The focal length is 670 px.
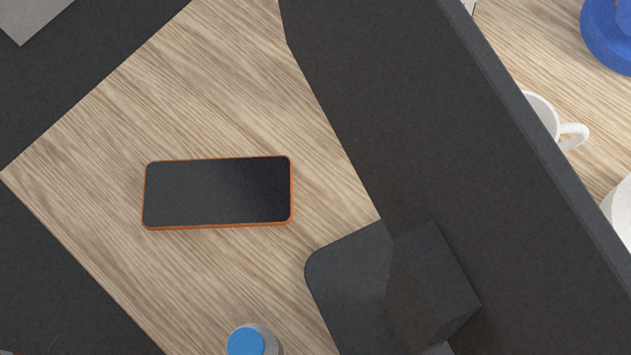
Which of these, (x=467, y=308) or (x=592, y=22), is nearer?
(x=467, y=308)

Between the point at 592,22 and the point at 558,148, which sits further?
the point at 592,22

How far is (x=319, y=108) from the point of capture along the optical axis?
2.387ft

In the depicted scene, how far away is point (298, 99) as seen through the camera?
733mm

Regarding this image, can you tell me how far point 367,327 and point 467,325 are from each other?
20.9cm

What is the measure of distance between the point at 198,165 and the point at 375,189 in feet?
0.799

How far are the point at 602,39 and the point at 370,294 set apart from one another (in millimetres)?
359

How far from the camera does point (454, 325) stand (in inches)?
16.47

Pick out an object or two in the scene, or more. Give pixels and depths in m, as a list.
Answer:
- phone (217,193): 0.693 m

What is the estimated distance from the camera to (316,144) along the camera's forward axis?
0.713 m

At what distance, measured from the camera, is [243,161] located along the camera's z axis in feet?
2.307

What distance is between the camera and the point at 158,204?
69.3 cm

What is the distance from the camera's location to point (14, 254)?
151.2 centimetres

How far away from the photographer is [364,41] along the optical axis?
14.21 inches

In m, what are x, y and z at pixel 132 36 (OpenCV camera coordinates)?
(-0.464, -0.357, 1.691)

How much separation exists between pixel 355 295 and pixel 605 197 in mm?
268

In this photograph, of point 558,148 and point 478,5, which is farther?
point 478,5

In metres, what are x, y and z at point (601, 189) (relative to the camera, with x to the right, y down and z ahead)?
(0.289, 0.012, 0.675)
